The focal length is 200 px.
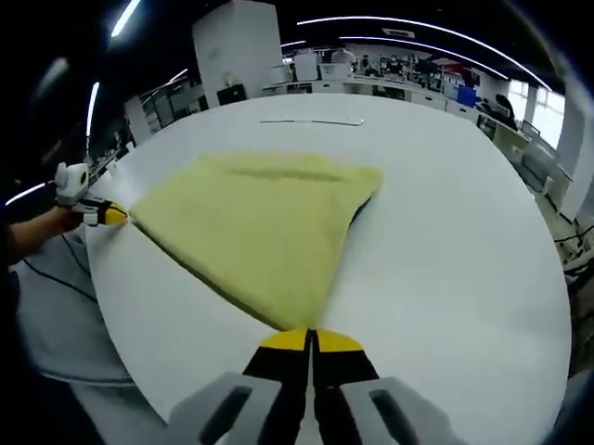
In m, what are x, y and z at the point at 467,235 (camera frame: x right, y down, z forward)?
(0.175, -0.002, 0.162)

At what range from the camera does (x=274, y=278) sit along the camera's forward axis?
0.486 ft

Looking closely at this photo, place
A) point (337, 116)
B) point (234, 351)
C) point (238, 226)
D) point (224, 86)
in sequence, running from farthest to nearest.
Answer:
point (224, 86), point (337, 116), point (238, 226), point (234, 351)

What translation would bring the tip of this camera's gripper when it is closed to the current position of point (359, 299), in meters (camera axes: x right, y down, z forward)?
(0.028, -0.009, 0.010)

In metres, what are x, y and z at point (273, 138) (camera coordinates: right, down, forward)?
(-0.073, -0.215, 0.380)

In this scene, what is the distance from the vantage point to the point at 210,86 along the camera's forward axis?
2063mm

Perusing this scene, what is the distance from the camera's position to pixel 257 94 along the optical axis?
217.5cm

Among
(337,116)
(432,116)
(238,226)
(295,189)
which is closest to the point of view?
(238,226)

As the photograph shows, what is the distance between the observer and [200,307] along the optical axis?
14.2 centimetres

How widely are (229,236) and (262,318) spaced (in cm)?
9.0

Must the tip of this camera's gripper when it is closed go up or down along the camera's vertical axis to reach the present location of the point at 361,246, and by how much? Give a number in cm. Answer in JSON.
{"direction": "up", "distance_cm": 4.8}

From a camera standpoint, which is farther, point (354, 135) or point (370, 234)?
point (354, 135)

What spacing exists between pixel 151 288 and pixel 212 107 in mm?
3379

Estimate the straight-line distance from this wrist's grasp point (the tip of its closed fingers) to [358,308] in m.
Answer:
0.027

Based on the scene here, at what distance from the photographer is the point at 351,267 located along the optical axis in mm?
156

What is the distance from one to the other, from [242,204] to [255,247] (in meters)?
0.072

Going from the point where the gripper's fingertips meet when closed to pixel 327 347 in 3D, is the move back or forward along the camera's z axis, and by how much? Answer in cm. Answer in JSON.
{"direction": "back", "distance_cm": 4.1}

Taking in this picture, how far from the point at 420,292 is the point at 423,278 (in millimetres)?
14

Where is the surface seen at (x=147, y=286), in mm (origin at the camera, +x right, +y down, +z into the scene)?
(-176, 54, 158)

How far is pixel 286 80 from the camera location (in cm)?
196.7

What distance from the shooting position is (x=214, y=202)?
0.227m

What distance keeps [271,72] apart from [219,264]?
284.2 cm

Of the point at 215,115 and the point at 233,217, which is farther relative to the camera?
the point at 215,115

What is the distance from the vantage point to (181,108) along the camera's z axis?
407.7 cm

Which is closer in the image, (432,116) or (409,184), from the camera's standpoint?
(409,184)

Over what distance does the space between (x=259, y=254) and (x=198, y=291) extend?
6.8cm

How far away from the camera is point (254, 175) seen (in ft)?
0.878
